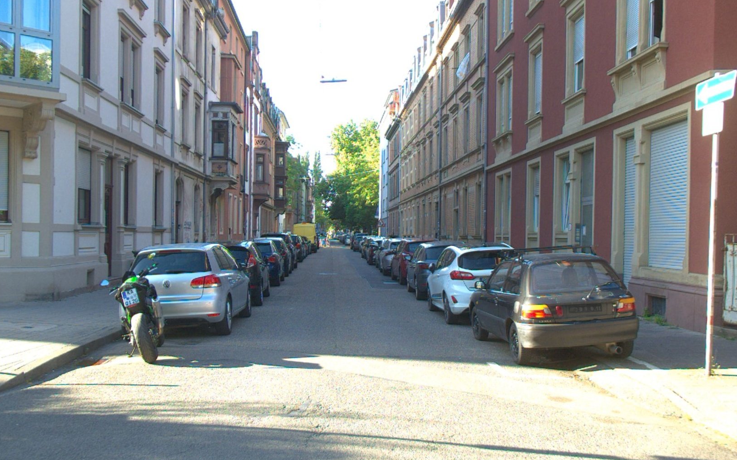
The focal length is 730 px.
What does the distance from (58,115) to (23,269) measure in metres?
3.28

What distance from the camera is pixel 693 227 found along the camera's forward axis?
12.6m

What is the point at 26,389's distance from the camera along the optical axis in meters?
7.66

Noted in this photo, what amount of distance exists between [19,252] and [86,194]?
381 centimetres

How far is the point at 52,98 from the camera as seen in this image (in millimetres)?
14149

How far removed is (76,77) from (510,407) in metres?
13.4

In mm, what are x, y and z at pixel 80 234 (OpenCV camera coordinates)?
(-6801, 93, 17164)

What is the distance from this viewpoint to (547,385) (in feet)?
27.0

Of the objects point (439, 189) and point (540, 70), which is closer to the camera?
point (540, 70)

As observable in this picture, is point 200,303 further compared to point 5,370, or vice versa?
point 200,303

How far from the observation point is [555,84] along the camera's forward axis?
20.5 meters

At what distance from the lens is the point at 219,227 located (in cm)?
3803

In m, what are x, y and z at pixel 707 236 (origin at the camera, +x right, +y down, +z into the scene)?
(5.53, 0.10, 12.08)

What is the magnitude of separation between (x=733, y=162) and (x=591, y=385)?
531 cm

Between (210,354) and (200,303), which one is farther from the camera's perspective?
(200,303)

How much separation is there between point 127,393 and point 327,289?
13857 millimetres

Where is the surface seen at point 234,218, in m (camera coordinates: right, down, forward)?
(-8.36, -0.65, 45.56)

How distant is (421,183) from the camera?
49.2 meters

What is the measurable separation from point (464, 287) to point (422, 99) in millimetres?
37532

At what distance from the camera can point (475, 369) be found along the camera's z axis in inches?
356

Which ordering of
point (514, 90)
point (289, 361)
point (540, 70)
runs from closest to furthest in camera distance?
1. point (289, 361)
2. point (540, 70)
3. point (514, 90)

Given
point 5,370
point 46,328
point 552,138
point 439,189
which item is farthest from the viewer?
point 439,189

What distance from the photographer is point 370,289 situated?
21.9 metres
